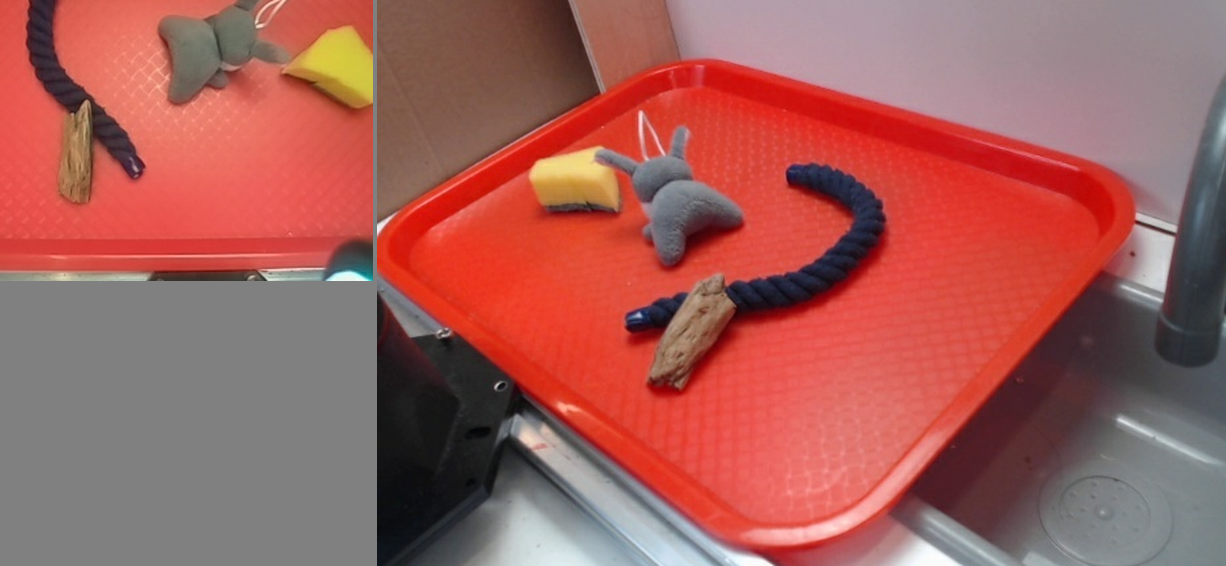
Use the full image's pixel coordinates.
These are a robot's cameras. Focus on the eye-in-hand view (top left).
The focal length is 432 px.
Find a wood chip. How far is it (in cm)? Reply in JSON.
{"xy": [76, 154], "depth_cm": 27.1}
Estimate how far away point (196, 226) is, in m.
0.290
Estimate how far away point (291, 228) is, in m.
0.292
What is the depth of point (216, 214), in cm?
29.1
